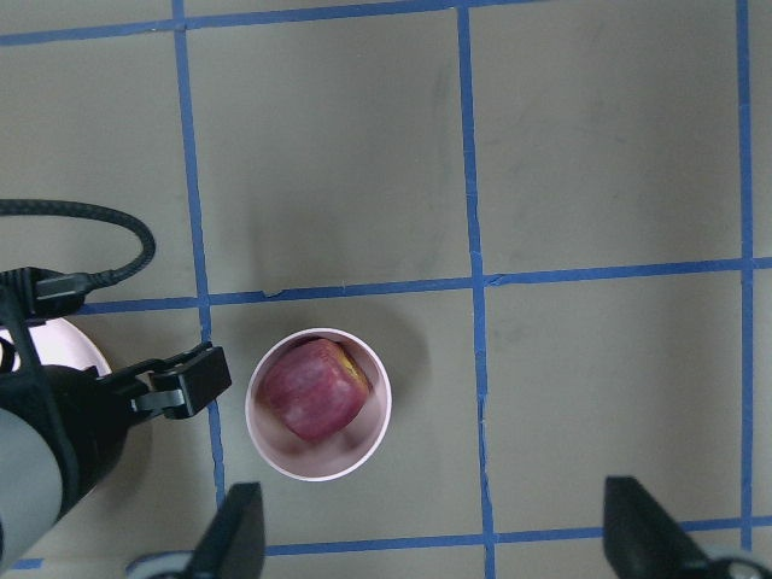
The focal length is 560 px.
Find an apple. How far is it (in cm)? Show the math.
Position in the image: (315, 389)
Edge pixels: (283, 424), (347, 354)
Apparent size = √((347 - 283)² + (424 - 354)²) = 95 px
Actual size ≈ 7.3 cm
Distance from the camera = focal length · actual size / apparent size = 560 · 7.3 / 95 = 43.0 cm
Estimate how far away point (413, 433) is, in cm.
50.1
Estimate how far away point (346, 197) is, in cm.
48.2
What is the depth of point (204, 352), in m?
0.35
